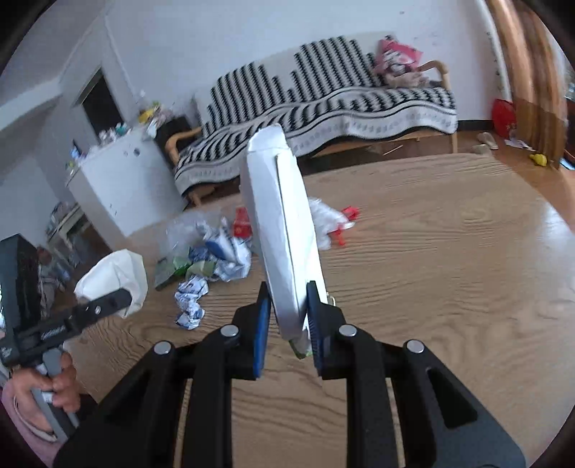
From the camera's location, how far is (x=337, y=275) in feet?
0.810

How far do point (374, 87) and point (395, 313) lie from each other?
4.773 feet

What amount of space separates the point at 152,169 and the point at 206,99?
2.322 feet

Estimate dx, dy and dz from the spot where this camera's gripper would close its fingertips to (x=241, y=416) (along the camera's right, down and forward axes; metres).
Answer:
(-0.047, 0.132, 0.022)

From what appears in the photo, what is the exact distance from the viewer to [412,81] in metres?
0.861

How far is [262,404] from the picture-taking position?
15.7 cm

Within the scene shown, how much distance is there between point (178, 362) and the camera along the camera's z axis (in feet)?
0.204

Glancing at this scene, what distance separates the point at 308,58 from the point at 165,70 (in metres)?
1.257

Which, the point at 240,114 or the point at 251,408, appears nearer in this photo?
the point at 251,408

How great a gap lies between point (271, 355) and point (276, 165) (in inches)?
7.23

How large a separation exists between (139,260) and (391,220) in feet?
1.025

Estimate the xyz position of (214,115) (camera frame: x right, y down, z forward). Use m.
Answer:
(-0.570, -0.900, 1.420)

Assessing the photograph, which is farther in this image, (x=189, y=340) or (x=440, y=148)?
(x=440, y=148)

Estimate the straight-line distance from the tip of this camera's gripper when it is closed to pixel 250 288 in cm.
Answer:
15.8

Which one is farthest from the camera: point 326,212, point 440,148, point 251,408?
point 440,148

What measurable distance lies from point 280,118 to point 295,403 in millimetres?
1159

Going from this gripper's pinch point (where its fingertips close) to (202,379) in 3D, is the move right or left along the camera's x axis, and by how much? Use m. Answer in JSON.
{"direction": "left", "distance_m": 0.027}

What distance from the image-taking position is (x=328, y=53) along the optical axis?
43.03 inches

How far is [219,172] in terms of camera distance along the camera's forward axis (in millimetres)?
1122

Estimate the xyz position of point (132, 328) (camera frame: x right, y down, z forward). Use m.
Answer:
(-0.274, 0.161, 0.285)

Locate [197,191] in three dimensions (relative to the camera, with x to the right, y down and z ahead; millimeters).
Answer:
(-563, -267, 1250)

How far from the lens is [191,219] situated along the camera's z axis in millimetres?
343

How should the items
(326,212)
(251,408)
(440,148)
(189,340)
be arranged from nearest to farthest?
(251,408)
(189,340)
(326,212)
(440,148)

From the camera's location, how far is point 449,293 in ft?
0.572

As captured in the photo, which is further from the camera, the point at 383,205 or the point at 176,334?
the point at 383,205

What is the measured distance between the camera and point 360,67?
1.084m

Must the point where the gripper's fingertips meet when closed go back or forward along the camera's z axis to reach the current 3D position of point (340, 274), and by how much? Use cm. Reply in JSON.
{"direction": "forward", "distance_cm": 11.6}
